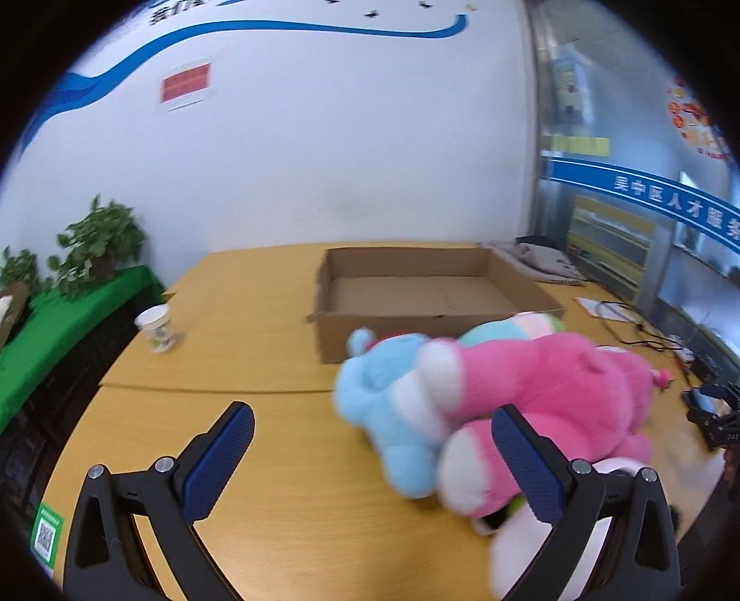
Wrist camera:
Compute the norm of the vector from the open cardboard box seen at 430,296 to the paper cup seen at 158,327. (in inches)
approximately 21.2 inches
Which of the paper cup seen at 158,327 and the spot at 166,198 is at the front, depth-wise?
the paper cup seen at 158,327
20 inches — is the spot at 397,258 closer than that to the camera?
no
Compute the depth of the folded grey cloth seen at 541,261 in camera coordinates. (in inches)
approximately 30.4 inches
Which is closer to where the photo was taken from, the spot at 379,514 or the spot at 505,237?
the spot at 379,514
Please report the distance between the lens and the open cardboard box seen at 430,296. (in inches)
approximately 23.6 inches
